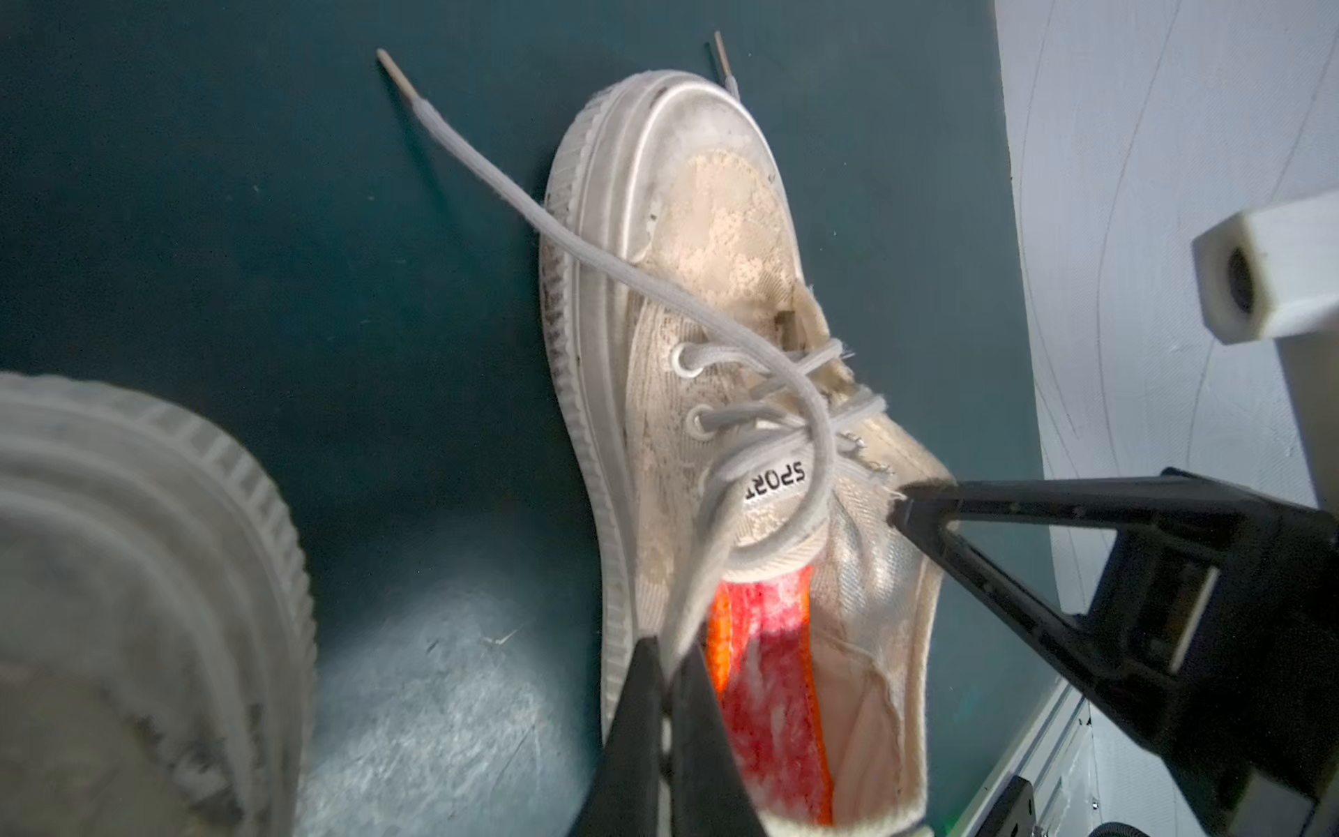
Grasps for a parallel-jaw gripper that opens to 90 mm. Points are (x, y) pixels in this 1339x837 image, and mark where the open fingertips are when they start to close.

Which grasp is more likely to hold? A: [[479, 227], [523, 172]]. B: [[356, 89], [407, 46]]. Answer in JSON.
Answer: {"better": "A", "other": "misses"}

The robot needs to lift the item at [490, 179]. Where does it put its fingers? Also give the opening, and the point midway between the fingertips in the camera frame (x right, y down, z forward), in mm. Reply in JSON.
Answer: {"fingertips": [[478, 218], [520, 176]], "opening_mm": 20, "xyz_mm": [-50, -61, 143]}

